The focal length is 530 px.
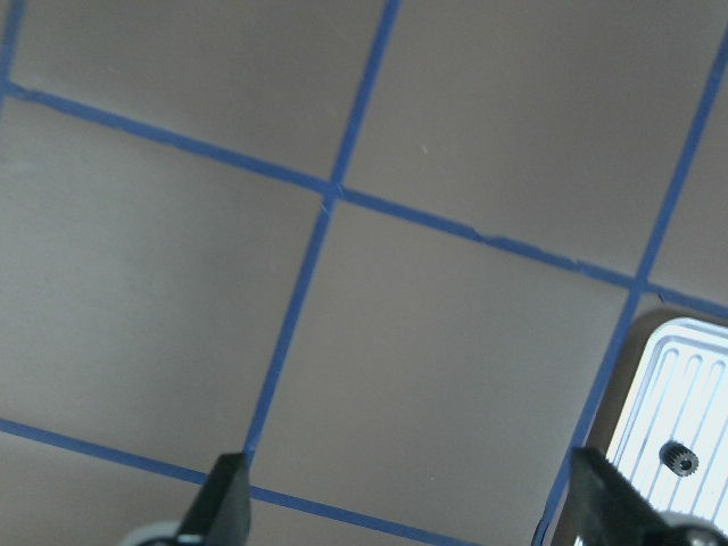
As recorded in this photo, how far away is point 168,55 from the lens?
35.2 centimetres

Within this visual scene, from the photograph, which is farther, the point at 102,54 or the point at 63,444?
the point at 63,444

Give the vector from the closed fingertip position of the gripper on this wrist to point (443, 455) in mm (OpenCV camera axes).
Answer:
(46, 79, 237)

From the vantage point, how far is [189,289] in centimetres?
37.5

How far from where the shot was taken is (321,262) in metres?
0.37

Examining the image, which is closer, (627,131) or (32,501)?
(627,131)

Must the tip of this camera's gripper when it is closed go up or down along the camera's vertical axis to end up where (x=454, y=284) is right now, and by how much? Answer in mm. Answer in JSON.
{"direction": "up", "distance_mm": 49}

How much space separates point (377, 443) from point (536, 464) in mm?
122

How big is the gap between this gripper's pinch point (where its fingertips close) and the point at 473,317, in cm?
23.2

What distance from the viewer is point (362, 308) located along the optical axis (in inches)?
14.91

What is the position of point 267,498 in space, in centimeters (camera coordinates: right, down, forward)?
(-7.4, 17.1, 40.0)

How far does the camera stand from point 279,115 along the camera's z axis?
14.09 inches

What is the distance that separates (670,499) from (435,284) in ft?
0.81

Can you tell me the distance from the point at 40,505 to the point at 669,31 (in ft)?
1.86

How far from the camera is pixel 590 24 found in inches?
13.94

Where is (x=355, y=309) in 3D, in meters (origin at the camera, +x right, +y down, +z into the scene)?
(-0.008, 0.026, 0.379)

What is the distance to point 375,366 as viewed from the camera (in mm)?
386

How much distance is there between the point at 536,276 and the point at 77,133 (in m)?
0.33

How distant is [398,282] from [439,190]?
71 millimetres

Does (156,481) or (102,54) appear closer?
(102,54)

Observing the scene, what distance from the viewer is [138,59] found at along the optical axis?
352mm

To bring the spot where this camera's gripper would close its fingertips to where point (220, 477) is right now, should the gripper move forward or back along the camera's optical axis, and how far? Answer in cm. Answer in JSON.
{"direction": "back", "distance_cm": 2.8}

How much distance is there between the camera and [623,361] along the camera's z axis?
0.39 metres

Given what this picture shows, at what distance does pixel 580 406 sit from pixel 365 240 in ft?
0.66

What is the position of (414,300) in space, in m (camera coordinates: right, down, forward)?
(0.035, 0.020, 0.379)
